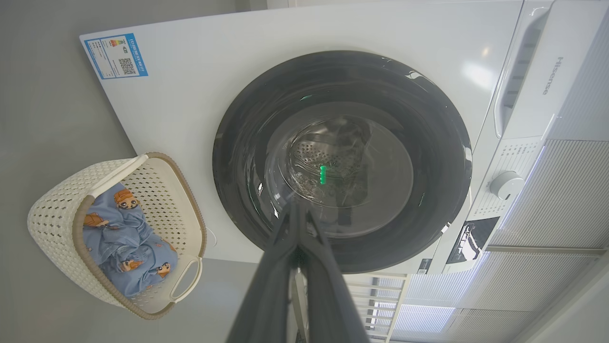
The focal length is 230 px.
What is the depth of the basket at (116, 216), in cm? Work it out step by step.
Real size ~ 30.4 cm
Opposite edges: (80, 171), (183, 298)
Size in the image = sqrt((183 - 80)**2 + (298 - 171)**2) = 164 px
Distance = focal length * real size / size in the image = 230 * 30.4 / 164 = 42.6 cm
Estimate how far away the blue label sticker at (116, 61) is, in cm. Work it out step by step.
Real size ~ 6.6 cm
Opposite edges: (113, 36), (119, 77)
Size in the image = sqrt((119 - 113)**2 + (77 - 36)**2) = 41 px
Distance = focal length * real size / size in the image = 230 * 6.6 / 41 = 37.0 cm
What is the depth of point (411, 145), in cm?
39.9
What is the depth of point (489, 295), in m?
1.95
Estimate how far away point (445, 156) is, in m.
0.37
